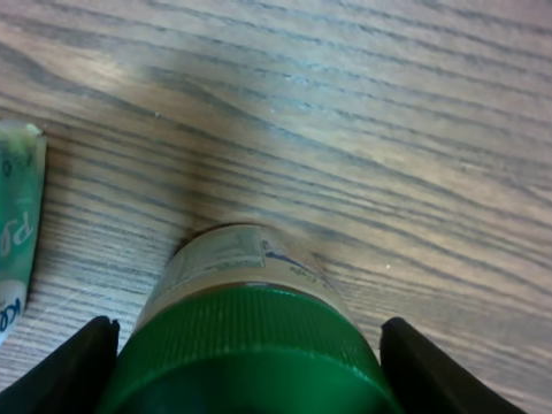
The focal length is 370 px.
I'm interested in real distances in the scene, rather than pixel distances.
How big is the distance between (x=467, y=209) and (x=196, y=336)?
0.129 metres

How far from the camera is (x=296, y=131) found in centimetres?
13.8

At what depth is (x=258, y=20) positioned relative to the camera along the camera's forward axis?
129 millimetres

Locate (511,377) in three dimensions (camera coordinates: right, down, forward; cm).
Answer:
(10.8, 7.8, 17.4)

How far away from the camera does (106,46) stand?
0.406ft

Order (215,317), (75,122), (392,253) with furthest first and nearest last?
(392,253), (75,122), (215,317)

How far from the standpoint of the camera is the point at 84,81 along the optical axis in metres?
0.125

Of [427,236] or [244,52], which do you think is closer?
[244,52]

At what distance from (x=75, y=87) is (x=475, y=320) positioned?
0.185 metres

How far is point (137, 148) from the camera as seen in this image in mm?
132

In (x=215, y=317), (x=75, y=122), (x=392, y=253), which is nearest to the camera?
(x=215, y=317)

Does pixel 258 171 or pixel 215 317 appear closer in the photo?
pixel 215 317

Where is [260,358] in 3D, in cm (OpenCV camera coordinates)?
(-0.3, 2.6, 6.4)

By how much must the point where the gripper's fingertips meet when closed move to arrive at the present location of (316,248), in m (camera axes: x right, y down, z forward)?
(0.020, -0.018, 0.054)

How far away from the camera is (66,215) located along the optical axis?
133mm

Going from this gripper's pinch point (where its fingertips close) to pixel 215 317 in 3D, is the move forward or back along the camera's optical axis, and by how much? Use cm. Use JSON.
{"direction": "back", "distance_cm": 2.3}

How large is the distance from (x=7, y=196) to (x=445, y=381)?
115 millimetres

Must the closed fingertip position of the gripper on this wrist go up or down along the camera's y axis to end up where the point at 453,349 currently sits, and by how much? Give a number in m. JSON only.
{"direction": "down", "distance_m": 0.028}

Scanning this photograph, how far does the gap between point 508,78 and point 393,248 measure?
0.079 meters

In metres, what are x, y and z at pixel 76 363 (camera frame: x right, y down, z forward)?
(-0.036, 0.029, 0.066)

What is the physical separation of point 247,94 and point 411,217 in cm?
8.0

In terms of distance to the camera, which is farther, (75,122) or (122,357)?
(75,122)

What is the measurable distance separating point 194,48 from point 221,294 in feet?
0.294

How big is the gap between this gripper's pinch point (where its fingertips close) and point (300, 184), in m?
0.066

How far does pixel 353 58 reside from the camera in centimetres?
13.6

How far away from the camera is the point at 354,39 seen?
13.5 centimetres

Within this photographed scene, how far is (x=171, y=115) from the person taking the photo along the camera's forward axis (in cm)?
13.1
